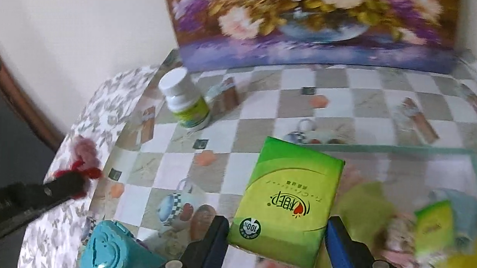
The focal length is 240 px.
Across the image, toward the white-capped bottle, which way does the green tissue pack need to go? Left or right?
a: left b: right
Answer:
a
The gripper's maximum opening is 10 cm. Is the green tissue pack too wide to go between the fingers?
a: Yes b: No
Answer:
b
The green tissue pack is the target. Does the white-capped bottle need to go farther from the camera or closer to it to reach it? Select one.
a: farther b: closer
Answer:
b
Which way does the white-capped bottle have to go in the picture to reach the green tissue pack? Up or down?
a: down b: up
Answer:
a
